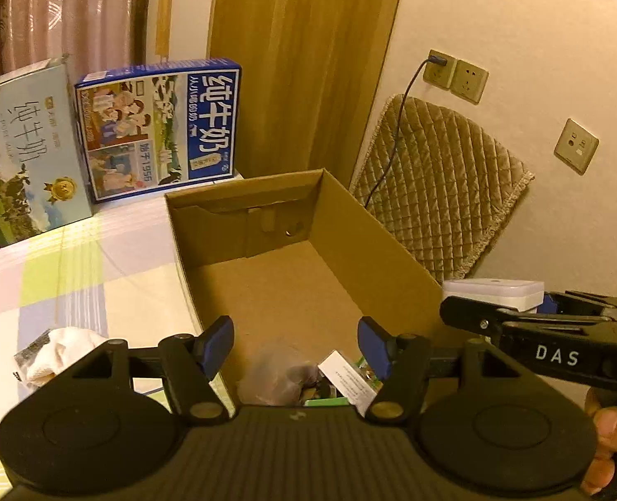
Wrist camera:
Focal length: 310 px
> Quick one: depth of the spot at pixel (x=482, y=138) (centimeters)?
About 56.8 cm.
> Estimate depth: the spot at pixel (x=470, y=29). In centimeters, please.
About 51.4 cm.
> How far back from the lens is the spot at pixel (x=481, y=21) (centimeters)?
About 47.9 cm.
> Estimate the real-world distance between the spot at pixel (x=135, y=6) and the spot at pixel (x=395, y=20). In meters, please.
About 0.996 m.
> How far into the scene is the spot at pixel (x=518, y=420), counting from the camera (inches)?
About 1.9 in.
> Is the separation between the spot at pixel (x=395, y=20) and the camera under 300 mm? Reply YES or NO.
NO.
